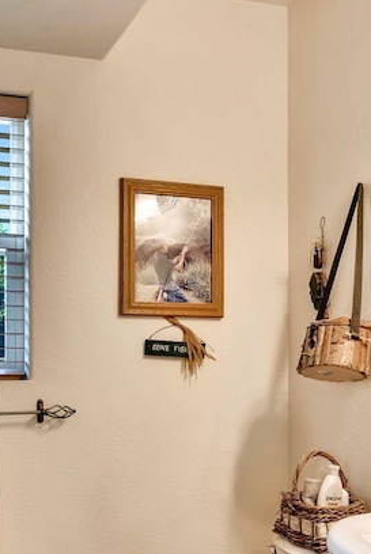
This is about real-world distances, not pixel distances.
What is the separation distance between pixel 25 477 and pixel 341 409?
3.45ft

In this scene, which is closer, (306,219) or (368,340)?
(368,340)

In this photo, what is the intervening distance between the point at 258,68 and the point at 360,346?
3.74 ft

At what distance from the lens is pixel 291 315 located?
279 centimetres

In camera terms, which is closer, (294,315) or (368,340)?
(368,340)

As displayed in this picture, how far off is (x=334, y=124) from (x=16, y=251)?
1.13 metres

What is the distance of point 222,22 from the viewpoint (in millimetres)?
2798

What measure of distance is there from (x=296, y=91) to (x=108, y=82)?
27.6 inches

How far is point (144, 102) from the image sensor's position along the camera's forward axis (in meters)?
2.63

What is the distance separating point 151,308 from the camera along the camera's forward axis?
8.39 ft

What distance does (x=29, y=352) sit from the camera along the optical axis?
2.39m

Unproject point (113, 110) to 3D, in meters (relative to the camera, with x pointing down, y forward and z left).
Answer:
(-0.55, 2.58, 0.25)

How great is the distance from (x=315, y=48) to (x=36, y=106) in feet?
3.27

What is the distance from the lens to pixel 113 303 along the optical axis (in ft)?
8.24

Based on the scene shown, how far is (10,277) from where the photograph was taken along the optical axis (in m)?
2.43

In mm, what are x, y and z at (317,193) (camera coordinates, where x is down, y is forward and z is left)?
(-277, 2679, -442)

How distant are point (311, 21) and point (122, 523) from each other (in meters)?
1.86

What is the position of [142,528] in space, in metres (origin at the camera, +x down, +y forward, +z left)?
(0.86, 2.48, 0.15)

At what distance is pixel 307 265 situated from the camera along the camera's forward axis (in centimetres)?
271

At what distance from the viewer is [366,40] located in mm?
2504
